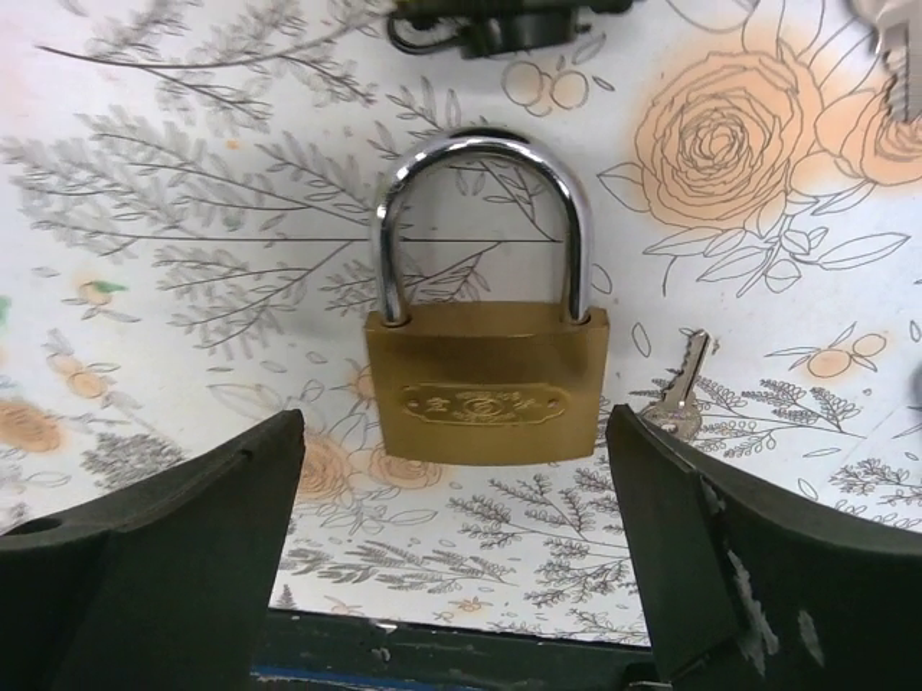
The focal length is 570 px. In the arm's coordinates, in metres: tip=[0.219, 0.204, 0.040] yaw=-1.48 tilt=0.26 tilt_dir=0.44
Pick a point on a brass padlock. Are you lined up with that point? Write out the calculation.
Brass padlock: pixel (481, 382)
Where the gripper would land: (461, 389)
Error right in the image ≈ 0.006 m
Error up in the image ≈ 0.002 m
Image right, in the arm's axes = (cos(yaw), sin(yaw)) = (cos(-1.48), sin(-1.48)) = (0.091, -0.996)
Image up, in the arm's axes = (-sin(yaw), cos(yaw)) = (0.996, 0.091)
Move = error right * image right + error up * image up = 0.006 * (0.091, -0.996) + 0.002 * (0.996, 0.091) = (0.003, -0.006) m
New position = tip + move = (0.219, 0.204) + (0.003, -0.006) = (0.222, 0.198) m
Distance to move = sqrt(0.003^2 + (-0.006)^2) = 0.007 m
Lined up (within 0.02 m)? 0.007 < 0.02, so yes
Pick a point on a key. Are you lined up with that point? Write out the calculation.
Key: pixel (677, 413)
Where the gripper would land: (461, 389)
Error right in the image ≈ 0.068 m
Error up in the image ≈ -0.019 m
Image right, in the arm's axes = (cos(yaw), sin(yaw)) = (cos(-1.48), sin(-1.48)) = (0.091, -0.996)
Image up, in the arm's axes = (-sin(yaw), cos(yaw)) = (0.996, 0.091)
Move = error right * image right + error up * image up = 0.068 * (0.091, -0.996) + (-0.019) * (0.996, 0.091) = (-0.013, -0.069) m
New position = tip + move = (0.219, 0.204) + (-0.013, -0.069) = (0.206, 0.135) m
Distance to move = sqrt((-0.013)^2 + (-0.069)^2) = 0.070 m
Lined up (within 0.02 m)? 0.070 >= 0.02, so no
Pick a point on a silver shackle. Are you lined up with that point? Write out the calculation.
Silver shackle: pixel (487, 143)
Where the gripper would land: (461, 389)
Error right in the image ≈ 0.006 m
Error up in the image ≈ 0.065 m
Image right, in the arm's axes = (cos(yaw), sin(yaw)) = (cos(-1.48), sin(-1.48)) = (0.091, -0.996)
Image up, in the arm's axes = (-sin(yaw), cos(yaw)) = (0.996, 0.091)
Move = error right * image right + error up * image up = 0.006 * (0.091, -0.996) + 0.065 * (0.996, 0.091) = (0.065, 0.000) m
New position = tip + move = (0.219, 0.204) + (0.065, 0.000) = (0.284, 0.204) m
Distance to move = sqrt(0.065^2 + 0.000^2) = 0.065 m
Lined up (within 0.02 m)? 0.065 >= 0.02, so no
